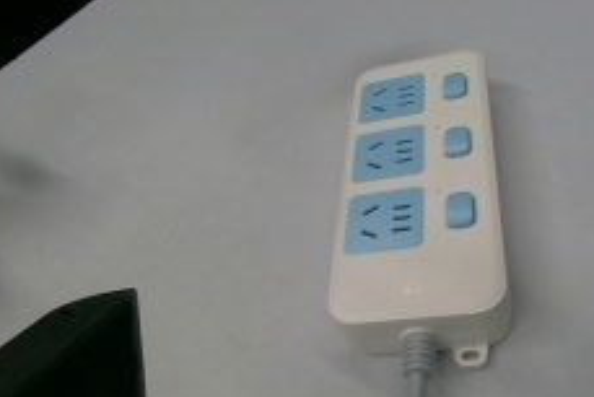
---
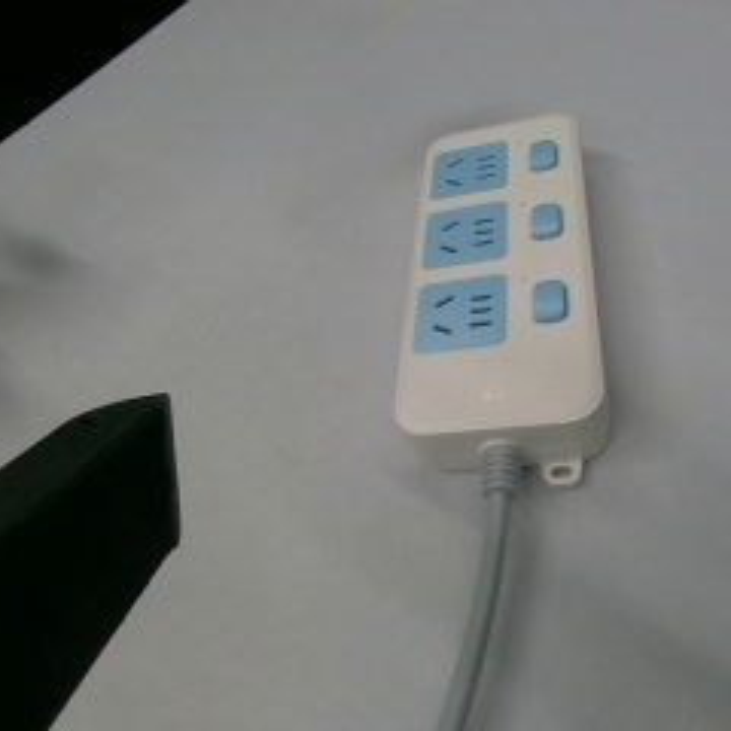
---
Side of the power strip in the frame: right.
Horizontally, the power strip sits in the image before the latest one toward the right.
